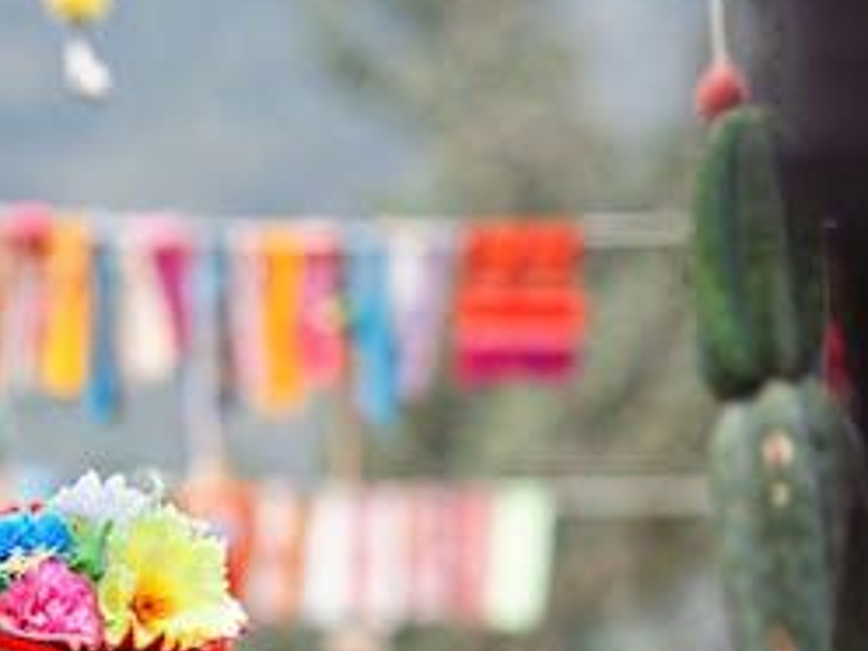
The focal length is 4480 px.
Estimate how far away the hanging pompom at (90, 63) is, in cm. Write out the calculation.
Edges: (83, 33), (83, 100)
True span ≈ 15.2 cm
Span in pixels = 100 - 33 = 67 px
Distance = focal length × true span / span in pixels = 4480 × 15.2 / 67 = 1016.4 cm
